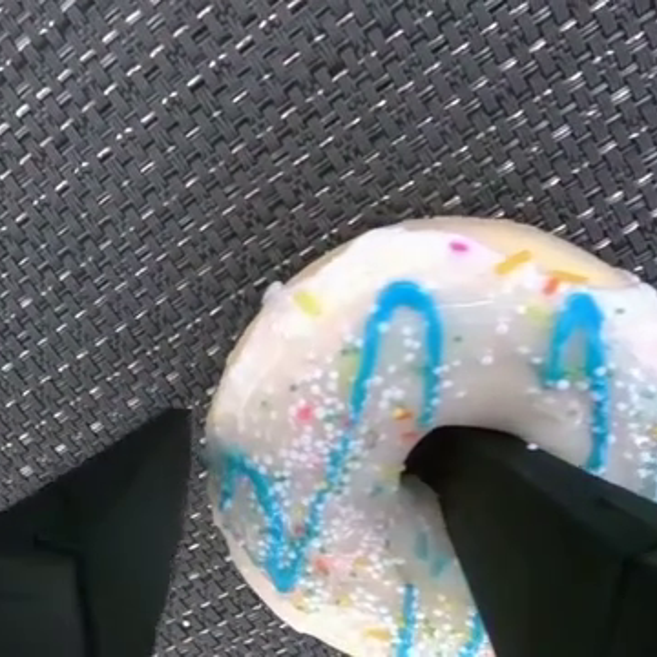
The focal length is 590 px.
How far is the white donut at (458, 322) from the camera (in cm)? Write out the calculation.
Real size ≈ 7.8 cm
Edges: (238, 564), (654, 291)
Size in pixels = sqrt((654 - 238)^2 + (564 - 291)^2) = 498 px
Distance from the camera = focal length * real size / size in pixels = 590 * 7.8 / 498 = 9.2 cm
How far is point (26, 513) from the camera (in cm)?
6.6
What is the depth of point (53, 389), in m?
0.126
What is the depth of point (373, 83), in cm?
10.2
